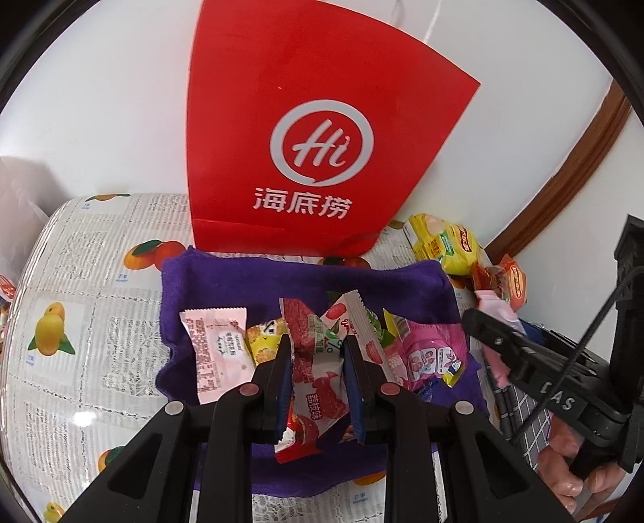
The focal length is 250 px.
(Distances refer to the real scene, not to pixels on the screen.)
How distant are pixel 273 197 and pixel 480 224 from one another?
1.676 ft

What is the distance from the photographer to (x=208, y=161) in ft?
0.57

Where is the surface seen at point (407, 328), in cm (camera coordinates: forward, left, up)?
(24.3, -9.4, -5.1)

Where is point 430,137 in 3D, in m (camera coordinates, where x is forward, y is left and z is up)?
(0.178, -0.101, 0.127)

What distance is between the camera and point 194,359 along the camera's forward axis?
17.3 centimetres

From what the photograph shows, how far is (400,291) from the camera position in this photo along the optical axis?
0.989ft

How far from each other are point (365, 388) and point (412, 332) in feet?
0.59

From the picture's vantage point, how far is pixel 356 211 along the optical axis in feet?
0.82

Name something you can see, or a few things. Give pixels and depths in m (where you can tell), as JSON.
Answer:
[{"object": "purple cloth", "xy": [250, 282], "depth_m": 0.239}, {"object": "fruit-print tablecloth", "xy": [81, 290]}, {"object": "red paper bag", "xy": [306, 133], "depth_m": 0.166}]

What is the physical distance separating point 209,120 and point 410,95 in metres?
0.15

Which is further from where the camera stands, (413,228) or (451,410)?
(413,228)

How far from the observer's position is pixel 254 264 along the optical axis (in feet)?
0.79

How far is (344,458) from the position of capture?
174 millimetres

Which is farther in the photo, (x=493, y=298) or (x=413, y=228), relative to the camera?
(x=413, y=228)

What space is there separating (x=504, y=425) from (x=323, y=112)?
44.6cm

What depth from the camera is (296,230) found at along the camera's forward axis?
0.26 metres

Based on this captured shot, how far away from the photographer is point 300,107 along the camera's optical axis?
0.15 m

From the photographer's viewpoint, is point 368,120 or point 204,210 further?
point 204,210
